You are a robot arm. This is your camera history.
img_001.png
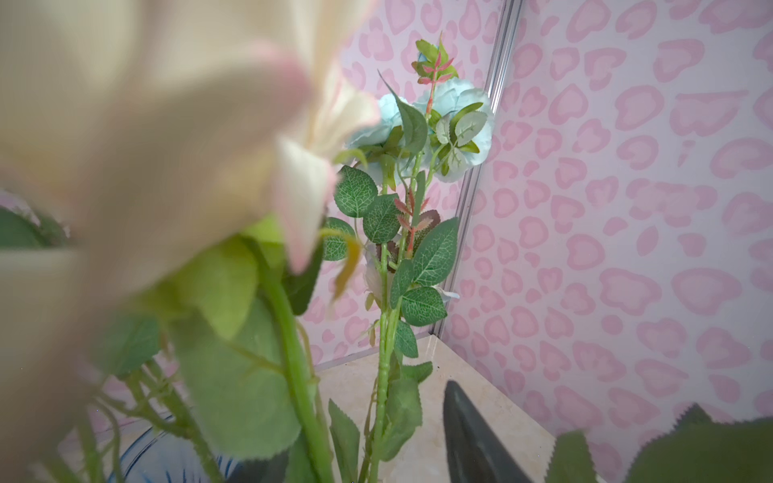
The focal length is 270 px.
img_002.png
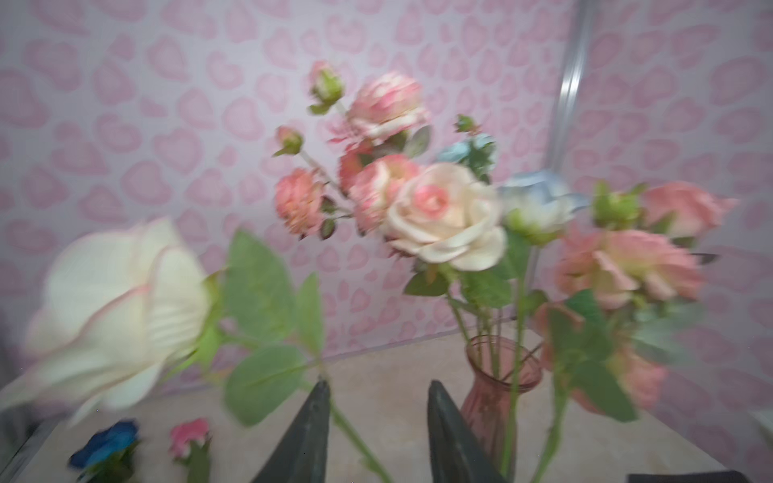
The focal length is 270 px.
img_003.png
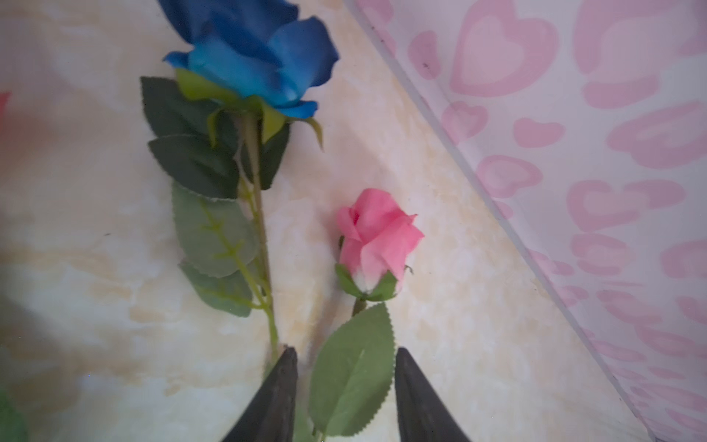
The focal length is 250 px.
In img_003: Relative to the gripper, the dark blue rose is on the left.
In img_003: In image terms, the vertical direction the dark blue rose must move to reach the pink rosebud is down.
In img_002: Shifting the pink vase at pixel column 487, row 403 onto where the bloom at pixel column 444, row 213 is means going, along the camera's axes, 11cm to the left, 23cm up and 19cm back.
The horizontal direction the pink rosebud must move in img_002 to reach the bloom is right.
